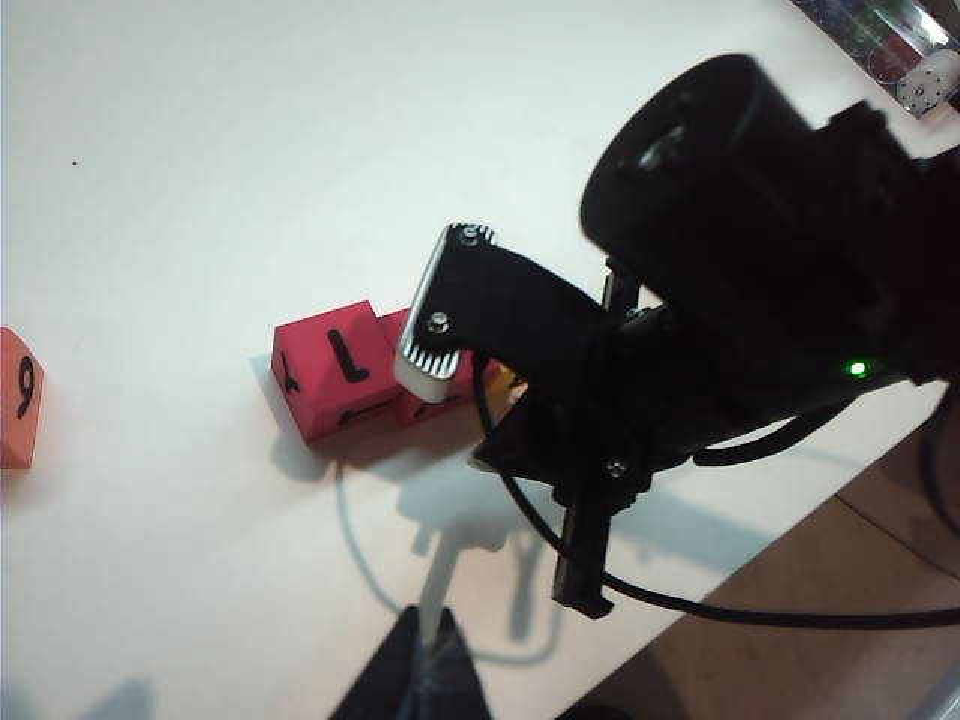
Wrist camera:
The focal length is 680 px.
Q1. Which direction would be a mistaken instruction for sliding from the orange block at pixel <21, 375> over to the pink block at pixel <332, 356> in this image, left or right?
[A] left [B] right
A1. [A] left

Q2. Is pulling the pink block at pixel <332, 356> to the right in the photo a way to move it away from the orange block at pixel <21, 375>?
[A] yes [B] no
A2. [A] yes

